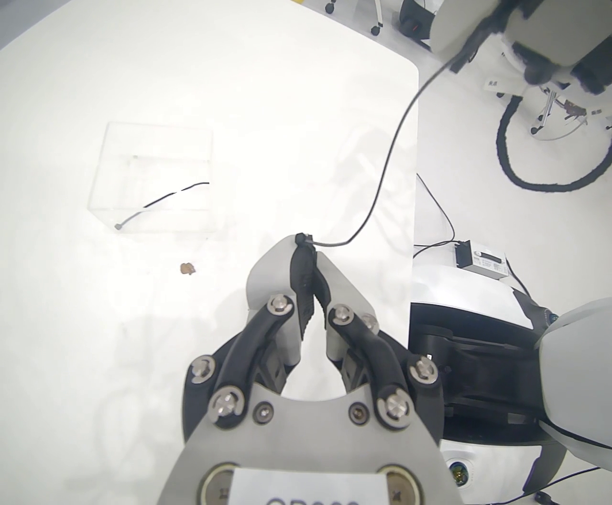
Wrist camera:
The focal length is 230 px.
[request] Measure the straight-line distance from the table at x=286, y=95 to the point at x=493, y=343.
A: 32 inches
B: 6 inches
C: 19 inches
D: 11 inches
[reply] A: 32 inches
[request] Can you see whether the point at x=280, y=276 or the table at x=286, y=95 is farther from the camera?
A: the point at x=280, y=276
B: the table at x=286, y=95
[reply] B: the table at x=286, y=95
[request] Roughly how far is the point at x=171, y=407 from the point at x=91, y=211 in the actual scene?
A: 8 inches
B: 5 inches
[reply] A: 8 inches
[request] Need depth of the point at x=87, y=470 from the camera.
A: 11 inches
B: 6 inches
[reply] B: 6 inches
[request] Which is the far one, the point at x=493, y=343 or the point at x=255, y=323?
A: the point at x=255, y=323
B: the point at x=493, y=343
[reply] B: the point at x=493, y=343
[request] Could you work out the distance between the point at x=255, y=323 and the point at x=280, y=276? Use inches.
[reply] 1 inch
